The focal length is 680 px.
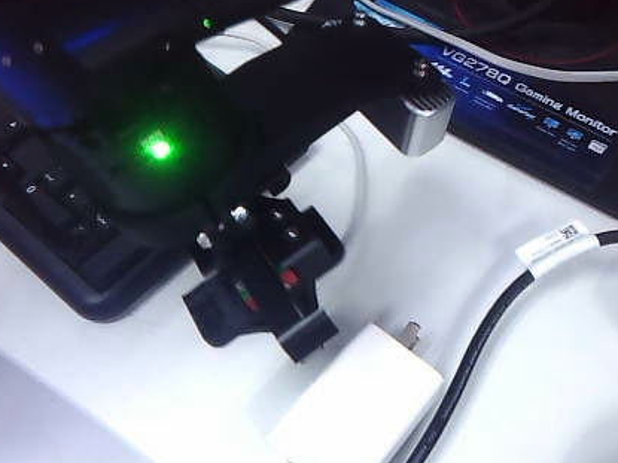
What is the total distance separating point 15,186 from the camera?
36.2 cm

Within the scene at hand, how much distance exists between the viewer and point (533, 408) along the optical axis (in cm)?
30.6

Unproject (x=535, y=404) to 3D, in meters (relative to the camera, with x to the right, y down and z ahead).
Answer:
(0.105, 0.081, 0.307)

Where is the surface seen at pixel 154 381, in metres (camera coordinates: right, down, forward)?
(-0.071, 0.070, 0.322)

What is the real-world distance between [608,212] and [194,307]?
22.7 cm

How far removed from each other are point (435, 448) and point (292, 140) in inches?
6.32

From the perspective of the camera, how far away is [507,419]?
0.998 ft

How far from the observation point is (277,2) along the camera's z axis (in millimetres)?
177

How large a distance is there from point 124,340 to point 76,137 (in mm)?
156

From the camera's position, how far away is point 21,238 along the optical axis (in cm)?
34.9

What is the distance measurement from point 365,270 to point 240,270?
0.13m

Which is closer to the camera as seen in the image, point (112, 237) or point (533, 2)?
point (112, 237)

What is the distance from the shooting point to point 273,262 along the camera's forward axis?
0.23 m

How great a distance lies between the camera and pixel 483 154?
0.38m

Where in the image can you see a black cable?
(466,368)

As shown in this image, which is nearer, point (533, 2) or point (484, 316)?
point (484, 316)

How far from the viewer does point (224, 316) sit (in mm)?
251

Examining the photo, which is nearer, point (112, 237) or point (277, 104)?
point (277, 104)
